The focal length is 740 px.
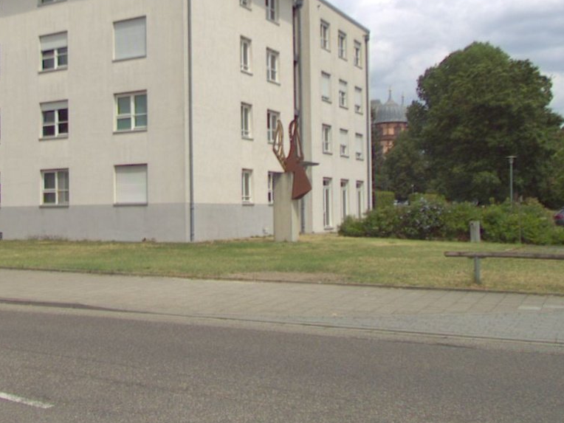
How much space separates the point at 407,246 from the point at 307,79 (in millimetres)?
13365

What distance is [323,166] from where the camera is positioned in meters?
39.9

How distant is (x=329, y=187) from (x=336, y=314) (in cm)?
3004

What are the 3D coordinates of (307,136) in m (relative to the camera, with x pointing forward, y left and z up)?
(38.18, -1.19, 3.71)

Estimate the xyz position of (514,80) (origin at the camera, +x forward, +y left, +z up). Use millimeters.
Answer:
(82952, -23483, 13273)

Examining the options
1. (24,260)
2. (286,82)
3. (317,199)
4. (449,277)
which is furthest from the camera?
(317,199)

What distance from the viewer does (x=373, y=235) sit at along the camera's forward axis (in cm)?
3317

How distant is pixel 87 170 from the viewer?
27.8 meters

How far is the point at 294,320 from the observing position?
1074cm

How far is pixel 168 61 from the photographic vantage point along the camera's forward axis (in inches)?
1039

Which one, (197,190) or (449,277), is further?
(197,190)

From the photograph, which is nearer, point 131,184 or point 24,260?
point 24,260

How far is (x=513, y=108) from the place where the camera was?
7551cm

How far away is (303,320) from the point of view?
1068cm

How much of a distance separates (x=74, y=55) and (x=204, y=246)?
943cm

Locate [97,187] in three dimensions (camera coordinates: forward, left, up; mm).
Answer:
(27645, 7078, 908)

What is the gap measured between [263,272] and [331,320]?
5802 mm

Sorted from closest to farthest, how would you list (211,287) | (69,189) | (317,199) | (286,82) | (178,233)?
(211,287)
(178,233)
(69,189)
(286,82)
(317,199)

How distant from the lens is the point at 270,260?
19.3m

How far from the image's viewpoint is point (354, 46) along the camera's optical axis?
45935 millimetres

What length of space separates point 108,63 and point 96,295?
1616 centimetres

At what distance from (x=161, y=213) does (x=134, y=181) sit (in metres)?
1.71
